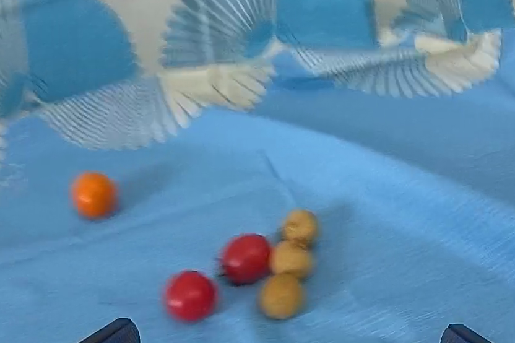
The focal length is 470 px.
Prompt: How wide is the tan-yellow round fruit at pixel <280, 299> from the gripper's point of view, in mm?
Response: About 25 millimeters, judging by the image.

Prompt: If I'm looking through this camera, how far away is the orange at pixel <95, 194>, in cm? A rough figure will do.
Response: The orange at pixel <95, 194> sits about 33 centimeters away.

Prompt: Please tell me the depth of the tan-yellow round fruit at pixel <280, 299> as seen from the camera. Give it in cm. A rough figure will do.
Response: About 26 centimeters from the camera.

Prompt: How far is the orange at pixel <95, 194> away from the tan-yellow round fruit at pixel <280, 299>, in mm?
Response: 169 millimeters or so.

